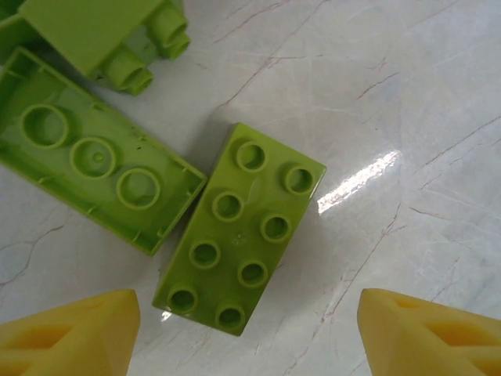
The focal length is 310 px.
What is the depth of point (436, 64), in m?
0.115
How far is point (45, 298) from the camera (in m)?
0.110
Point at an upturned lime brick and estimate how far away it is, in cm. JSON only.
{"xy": [94, 176], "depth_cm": 9.4}
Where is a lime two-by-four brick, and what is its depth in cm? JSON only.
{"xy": [239, 227], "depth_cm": 9.4}
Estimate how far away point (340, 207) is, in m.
0.119
